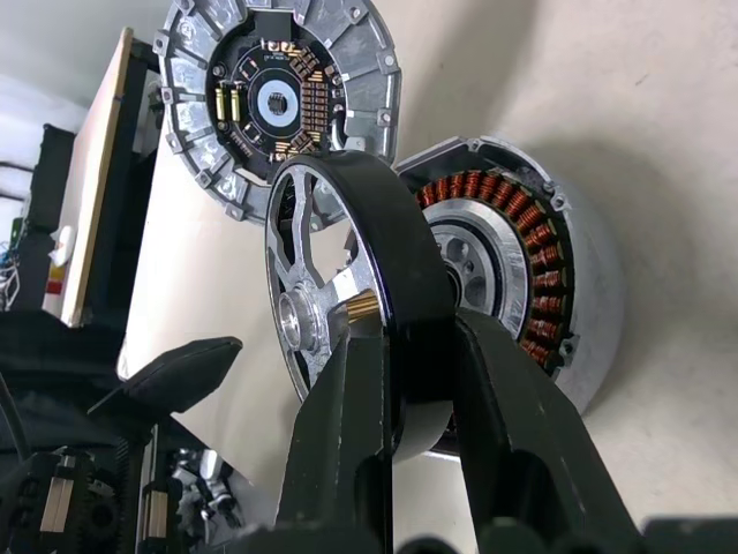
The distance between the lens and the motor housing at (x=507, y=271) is 12.2 cm.
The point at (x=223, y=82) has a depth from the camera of 15.1 cm.
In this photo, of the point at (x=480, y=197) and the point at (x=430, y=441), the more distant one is the point at (x=480, y=197).
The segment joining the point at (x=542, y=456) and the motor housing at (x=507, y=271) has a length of 6.8 cm.
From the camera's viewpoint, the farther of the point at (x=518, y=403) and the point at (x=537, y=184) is the point at (x=537, y=184).
